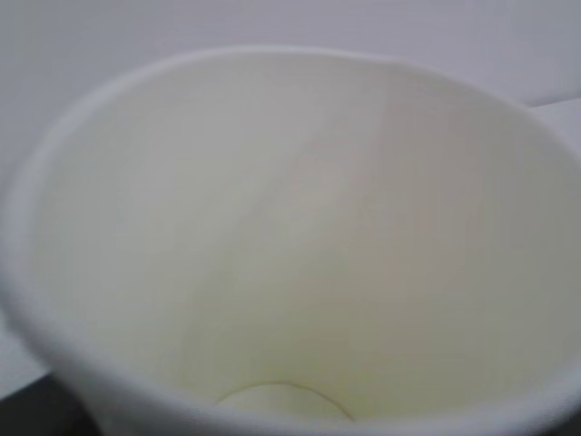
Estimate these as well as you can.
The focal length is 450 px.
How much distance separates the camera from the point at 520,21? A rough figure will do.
20 inches
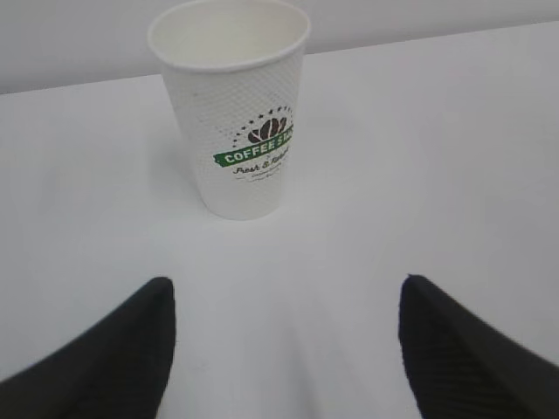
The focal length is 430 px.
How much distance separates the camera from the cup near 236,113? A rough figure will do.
9 inches
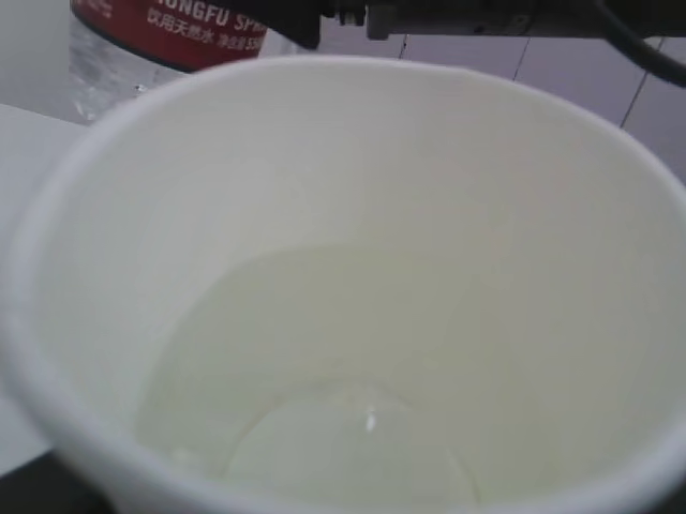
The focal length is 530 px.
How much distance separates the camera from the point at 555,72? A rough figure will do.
53 inches
